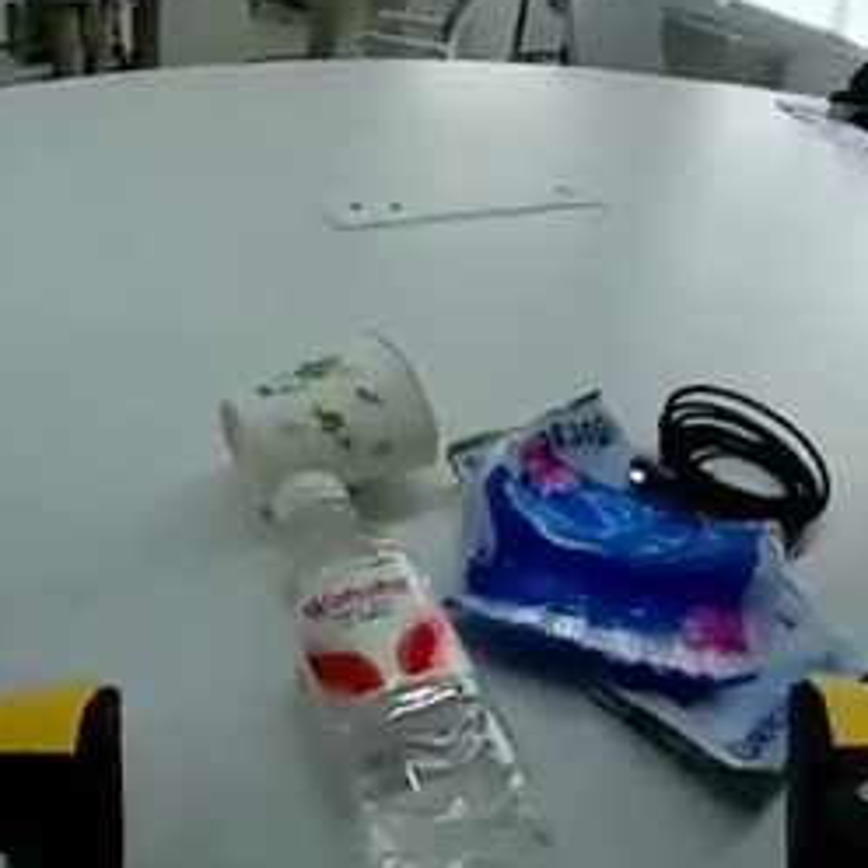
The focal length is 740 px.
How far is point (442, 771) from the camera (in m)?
0.216
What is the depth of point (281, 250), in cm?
54.4
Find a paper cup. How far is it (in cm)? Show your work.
Location: (344, 414)
Endpoints: (235, 465), (423, 387)
Span in pixels = sqrt((423 - 235)^2 + (465 - 387)^2) = 204 px
True span ≈ 8.9 cm
Depth = focal length * true span / span in pixels = 740 * 8.9 / 204 = 32.3 cm
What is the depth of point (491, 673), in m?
0.279
